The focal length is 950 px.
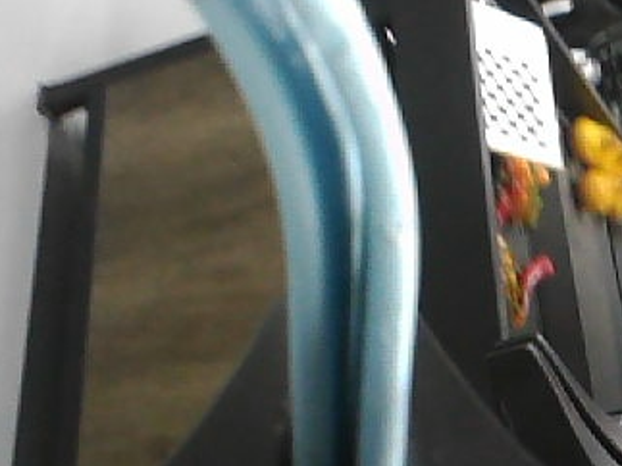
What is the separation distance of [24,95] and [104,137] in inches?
7.44

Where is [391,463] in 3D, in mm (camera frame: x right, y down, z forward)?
(7, 18, 79)

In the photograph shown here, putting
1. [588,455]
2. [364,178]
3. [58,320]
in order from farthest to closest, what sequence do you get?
[58,320]
[588,455]
[364,178]

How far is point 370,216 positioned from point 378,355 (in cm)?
1.5

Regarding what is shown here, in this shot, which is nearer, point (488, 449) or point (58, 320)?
point (488, 449)

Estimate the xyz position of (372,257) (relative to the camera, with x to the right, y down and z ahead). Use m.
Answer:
(0.005, 0.002, 0.082)

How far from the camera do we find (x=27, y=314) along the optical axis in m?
1.418

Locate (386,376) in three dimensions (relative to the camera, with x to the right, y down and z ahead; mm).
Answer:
(7, 13, 91)

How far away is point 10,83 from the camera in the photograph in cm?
147.0

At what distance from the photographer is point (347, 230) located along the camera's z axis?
80 millimetres

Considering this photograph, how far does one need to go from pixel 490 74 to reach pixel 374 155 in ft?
3.403

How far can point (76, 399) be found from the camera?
1.241 meters

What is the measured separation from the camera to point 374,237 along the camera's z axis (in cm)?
8.0

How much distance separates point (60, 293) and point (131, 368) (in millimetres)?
241

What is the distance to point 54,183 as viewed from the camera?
150.5cm

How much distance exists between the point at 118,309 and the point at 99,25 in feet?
1.974

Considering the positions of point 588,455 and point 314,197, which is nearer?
point 314,197

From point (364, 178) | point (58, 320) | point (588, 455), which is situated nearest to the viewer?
point (364, 178)

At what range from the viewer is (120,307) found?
128.1 cm

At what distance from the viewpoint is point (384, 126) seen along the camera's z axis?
7.8 centimetres

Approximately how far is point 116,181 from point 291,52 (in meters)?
1.315

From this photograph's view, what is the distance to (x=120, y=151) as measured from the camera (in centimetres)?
137.5

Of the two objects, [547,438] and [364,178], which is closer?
[364,178]
